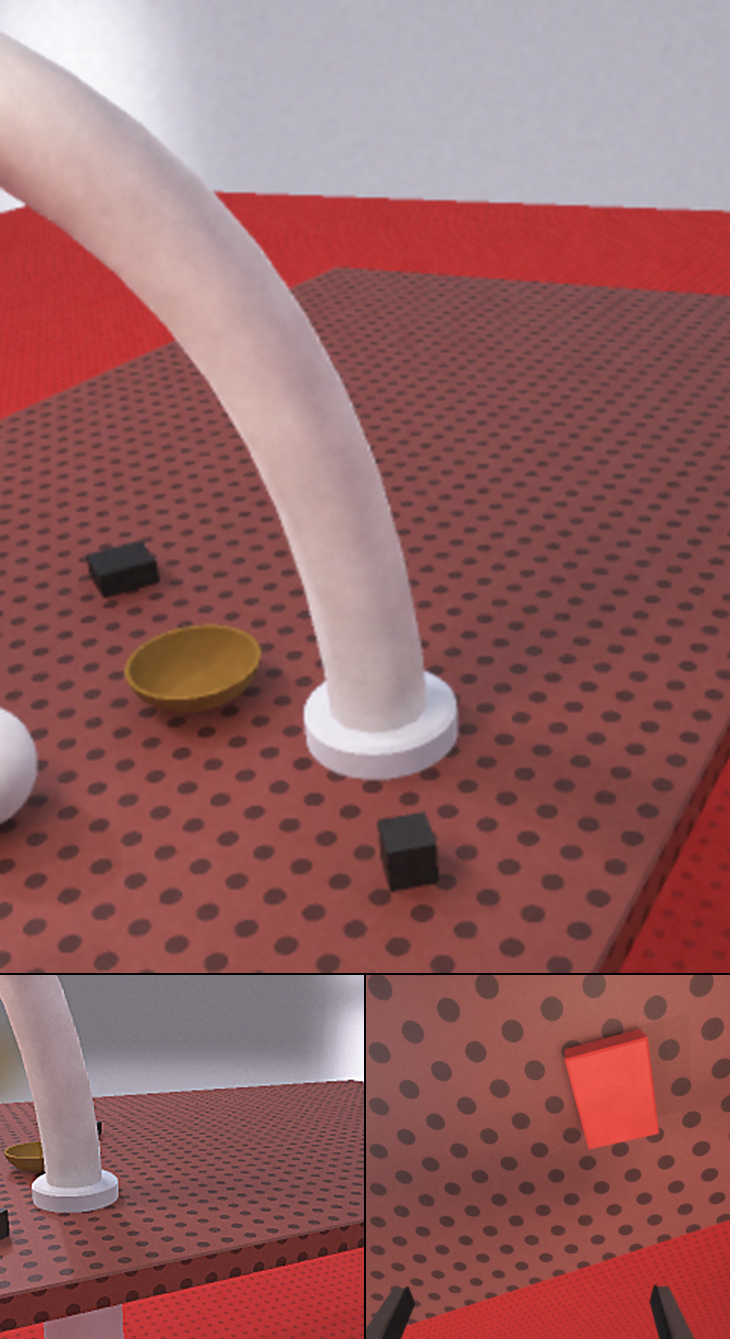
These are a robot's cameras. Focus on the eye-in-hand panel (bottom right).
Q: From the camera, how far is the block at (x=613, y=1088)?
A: 16.2 centimetres
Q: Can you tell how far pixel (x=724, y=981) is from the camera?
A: 15.1 centimetres
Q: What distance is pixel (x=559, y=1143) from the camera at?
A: 20.5 centimetres
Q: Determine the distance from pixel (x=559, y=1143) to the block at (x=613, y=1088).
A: 5.7 centimetres
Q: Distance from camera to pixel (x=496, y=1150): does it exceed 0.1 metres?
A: Yep
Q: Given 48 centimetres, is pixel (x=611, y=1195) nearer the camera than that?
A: Yep
